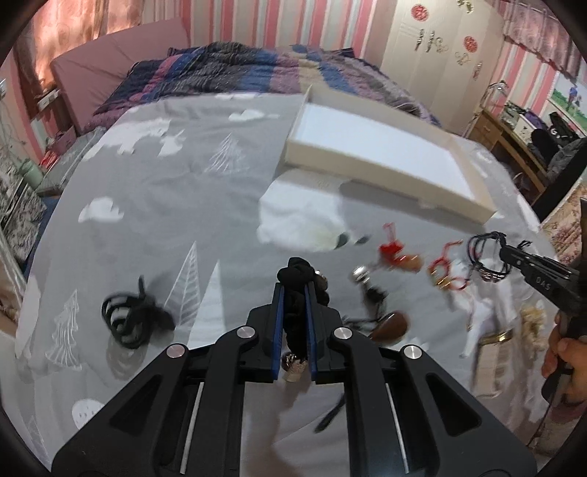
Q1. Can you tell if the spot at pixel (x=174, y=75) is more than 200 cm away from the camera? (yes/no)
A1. No

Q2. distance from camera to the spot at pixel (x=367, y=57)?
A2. It's roughly 200.6 cm from the lens.

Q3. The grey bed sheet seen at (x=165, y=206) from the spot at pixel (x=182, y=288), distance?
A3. About 9.2 cm apart.

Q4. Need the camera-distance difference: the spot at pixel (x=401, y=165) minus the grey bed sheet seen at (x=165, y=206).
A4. That's about 9.8 cm.

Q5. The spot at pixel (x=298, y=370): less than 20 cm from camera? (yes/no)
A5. Yes

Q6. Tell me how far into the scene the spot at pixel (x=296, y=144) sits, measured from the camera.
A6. That's 23.6 cm.

